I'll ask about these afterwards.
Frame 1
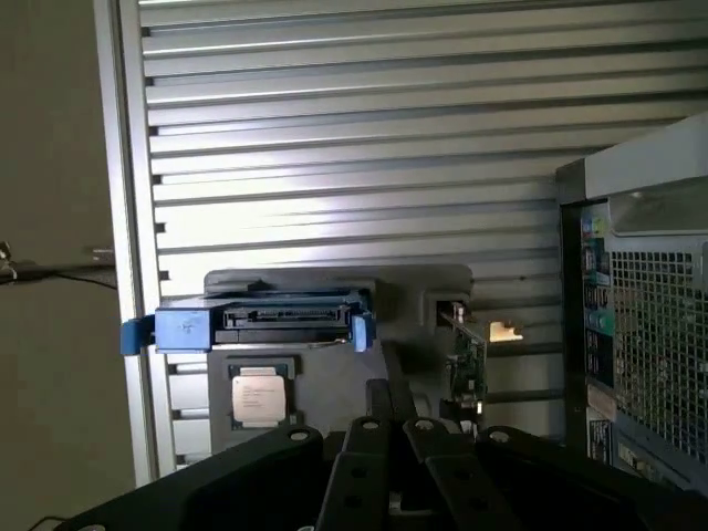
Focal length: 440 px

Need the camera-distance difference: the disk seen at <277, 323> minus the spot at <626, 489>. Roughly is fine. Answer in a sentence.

From the viewpoint, the disk seen at <277, 323> is farther than the spot at <626, 489> by approximately 0.12 metres.

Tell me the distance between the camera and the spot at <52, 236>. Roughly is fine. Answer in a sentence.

The spot at <52, 236> lies at roughly 1.21 metres from the camera.

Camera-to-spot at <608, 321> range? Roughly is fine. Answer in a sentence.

Looking through the camera, the spot at <608, 321> is about 0.31 metres away.

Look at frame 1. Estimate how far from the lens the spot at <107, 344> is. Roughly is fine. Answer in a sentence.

Measured from the camera, the spot at <107, 344> is 1.22 metres away.

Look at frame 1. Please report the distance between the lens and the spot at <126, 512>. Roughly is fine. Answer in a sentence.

The spot at <126, 512> has a depth from the camera of 0.07 metres.

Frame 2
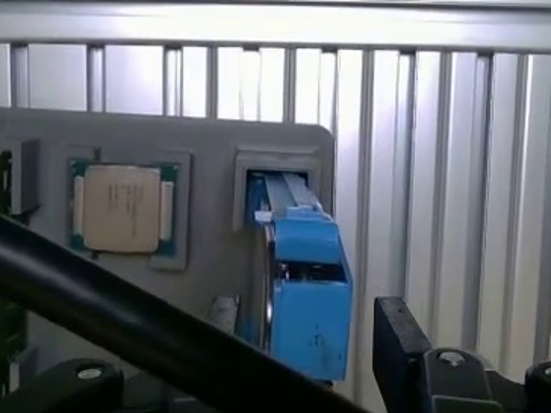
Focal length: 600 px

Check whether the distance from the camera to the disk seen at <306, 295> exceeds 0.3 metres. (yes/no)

No

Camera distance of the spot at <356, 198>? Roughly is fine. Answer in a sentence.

The spot at <356, 198> sits 0.31 metres from the camera.

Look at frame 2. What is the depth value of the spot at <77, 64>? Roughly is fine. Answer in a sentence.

Judging by eye, the spot at <77, 64> is 0.30 metres from the camera.

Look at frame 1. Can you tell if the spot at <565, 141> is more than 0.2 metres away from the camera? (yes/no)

Yes

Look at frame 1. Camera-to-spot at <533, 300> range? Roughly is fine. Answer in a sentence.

The spot at <533, 300> sits 0.36 metres from the camera.

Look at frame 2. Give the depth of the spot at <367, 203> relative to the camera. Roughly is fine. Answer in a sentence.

The spot at <367, 203> is at a depth of 0.31 metres.

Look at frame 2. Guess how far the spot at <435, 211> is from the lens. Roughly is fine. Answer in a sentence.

The spot at <435, 211> has a depth from the camera of 0.32 metres.

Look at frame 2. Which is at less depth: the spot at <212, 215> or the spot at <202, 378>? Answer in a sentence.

In the depth comparison of the spot at <212, 215> and the spot at <202, 378>, the closer one is the spot at <202, 378>.

